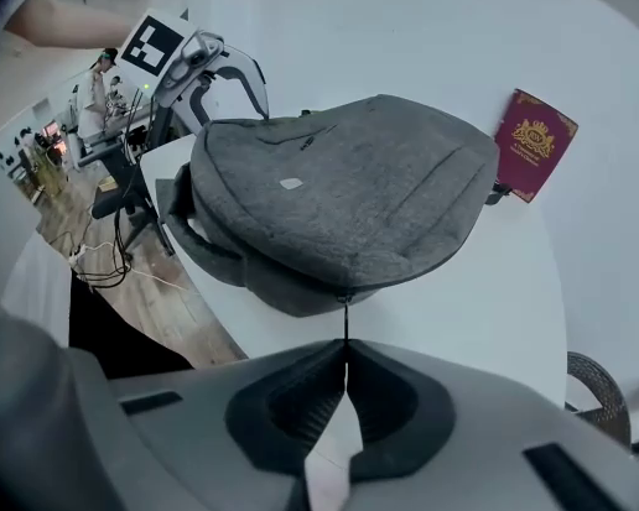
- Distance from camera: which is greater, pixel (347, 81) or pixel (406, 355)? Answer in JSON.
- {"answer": "pixel (347, 81)"}
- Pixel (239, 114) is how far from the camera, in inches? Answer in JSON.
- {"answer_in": 32.9}
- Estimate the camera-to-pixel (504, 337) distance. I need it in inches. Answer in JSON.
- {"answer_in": 4.5}
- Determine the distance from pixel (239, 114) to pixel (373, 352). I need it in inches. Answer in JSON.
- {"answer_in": 47.0}
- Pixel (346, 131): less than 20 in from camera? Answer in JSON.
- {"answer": true}
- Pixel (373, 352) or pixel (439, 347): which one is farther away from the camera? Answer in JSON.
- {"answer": "pixel (439, 347)"}
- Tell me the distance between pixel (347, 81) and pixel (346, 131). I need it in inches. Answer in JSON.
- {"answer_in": 17.3}
